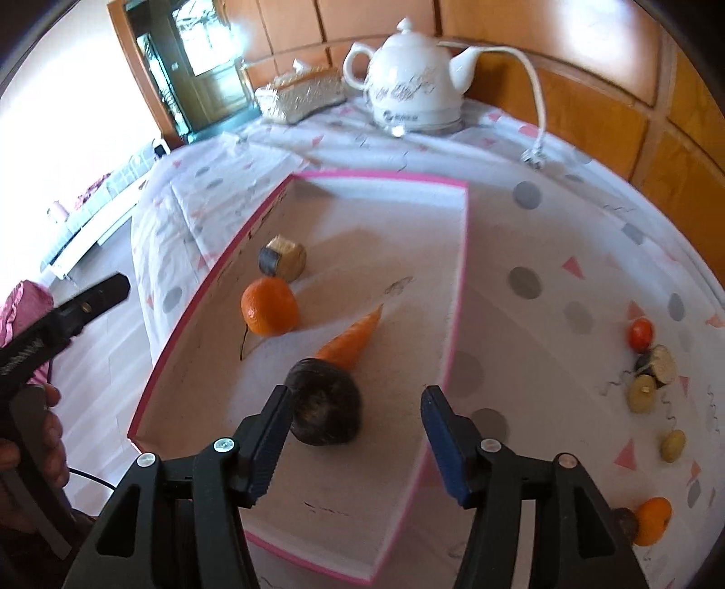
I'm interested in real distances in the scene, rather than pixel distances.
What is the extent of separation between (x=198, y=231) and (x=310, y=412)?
28.8cm

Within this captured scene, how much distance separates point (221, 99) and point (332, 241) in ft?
14.53

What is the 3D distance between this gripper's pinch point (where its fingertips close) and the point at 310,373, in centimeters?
3.2

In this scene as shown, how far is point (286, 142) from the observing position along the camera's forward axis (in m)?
0.41

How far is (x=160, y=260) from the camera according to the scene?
0.29 meters

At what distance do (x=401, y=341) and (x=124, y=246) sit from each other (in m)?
2.15

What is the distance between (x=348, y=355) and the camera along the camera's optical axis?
0.16 meters

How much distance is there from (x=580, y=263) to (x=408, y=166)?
0.22m

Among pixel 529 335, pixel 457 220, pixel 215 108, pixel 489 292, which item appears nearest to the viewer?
pixel 529 335

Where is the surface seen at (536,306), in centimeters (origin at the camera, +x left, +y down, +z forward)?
(-13.7, -0.7, 18.1)

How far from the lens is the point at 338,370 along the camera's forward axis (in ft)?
0.49

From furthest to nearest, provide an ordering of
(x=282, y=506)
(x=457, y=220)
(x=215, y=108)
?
(x=215, y=108) > (x=457, y=220) > (x=282, y=506)

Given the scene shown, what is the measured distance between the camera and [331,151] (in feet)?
1.14

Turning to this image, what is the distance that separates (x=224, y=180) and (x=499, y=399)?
18.45 inches

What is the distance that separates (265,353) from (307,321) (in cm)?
3.9

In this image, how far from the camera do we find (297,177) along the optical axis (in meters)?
0.28

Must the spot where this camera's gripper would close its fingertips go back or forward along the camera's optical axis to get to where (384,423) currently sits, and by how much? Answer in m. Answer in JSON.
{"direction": "forward", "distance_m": 0.026}

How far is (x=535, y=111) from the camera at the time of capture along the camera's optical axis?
0.28 meters

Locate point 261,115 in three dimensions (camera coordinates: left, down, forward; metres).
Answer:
(0.259, -0.547, 0.585)

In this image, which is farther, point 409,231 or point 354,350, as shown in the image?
point 409,231

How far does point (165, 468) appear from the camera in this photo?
0.06 m

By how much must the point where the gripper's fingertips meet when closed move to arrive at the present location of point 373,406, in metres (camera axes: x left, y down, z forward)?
(-0.009, 0.018, 0.032)

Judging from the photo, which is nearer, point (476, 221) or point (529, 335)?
point (529, 335)

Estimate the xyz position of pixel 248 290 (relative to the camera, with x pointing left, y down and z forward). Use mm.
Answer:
(72, -17, 176)

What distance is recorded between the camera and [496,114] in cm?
32.4

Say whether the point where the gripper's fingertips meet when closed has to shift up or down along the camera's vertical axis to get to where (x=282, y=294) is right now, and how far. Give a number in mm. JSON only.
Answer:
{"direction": "up", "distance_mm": 51}
